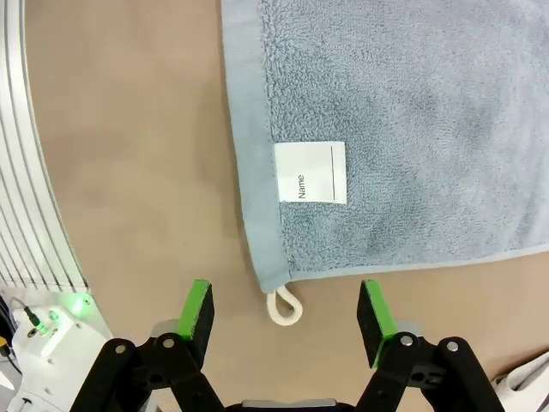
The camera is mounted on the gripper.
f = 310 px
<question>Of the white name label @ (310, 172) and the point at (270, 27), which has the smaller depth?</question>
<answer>Going with the point at (270, 27).</answer>
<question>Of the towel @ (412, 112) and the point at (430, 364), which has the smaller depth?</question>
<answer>Going with the point at (430, 364).</answer>
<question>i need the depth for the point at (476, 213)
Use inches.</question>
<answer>The camera is 6.3 in from the point at (476, 213).</answer>
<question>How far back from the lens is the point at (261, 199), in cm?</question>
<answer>It's roughly 15.8 cm from the lens.</answer>
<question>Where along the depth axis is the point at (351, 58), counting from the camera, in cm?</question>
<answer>It's 12.6 cm away.</answer>
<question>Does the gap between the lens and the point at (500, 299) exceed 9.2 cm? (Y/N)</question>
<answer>Y</answer>
